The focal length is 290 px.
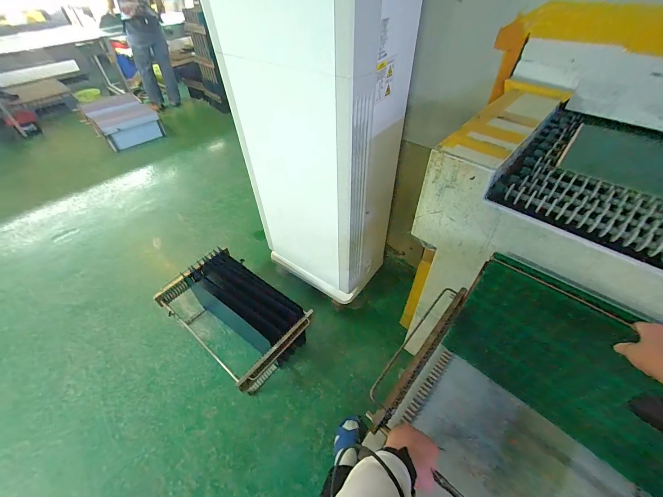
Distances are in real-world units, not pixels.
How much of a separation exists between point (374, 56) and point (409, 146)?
0.787 metres

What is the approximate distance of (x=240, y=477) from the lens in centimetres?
112.7

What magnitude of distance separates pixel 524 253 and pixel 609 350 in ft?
0.750

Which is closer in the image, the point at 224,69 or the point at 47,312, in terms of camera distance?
the point at 224,69

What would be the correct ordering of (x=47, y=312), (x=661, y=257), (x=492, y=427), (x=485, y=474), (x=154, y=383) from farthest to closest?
(x=47, y=312) → (x=154, y=383) → (x=492, y=427) → (x=485, y=474) → (x=661, y=257)

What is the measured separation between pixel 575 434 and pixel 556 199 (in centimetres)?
63.2

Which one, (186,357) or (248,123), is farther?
(186,357)

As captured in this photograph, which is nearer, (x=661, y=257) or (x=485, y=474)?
(x=661, y=257)

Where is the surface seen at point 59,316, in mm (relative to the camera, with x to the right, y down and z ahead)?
(-1606, 403, 1704)

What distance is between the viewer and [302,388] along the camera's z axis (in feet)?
4.533

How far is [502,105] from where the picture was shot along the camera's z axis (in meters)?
0.764

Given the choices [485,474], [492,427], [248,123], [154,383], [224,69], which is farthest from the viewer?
[154,383]

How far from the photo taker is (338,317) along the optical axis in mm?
1609

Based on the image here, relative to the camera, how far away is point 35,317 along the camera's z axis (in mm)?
1693

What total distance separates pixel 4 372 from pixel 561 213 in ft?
7.902

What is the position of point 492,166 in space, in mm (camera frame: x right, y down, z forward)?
(338, -172, 606)

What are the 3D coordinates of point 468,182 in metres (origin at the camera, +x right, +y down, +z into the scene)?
(0.308, -0.149, 0.646)

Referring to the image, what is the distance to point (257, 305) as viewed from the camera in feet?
4.318

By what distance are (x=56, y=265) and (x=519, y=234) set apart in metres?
2.634

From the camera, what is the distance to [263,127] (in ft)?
3.838

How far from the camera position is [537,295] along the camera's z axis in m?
0.605

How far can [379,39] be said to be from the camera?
2.554ft

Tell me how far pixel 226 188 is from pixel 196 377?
1.827m
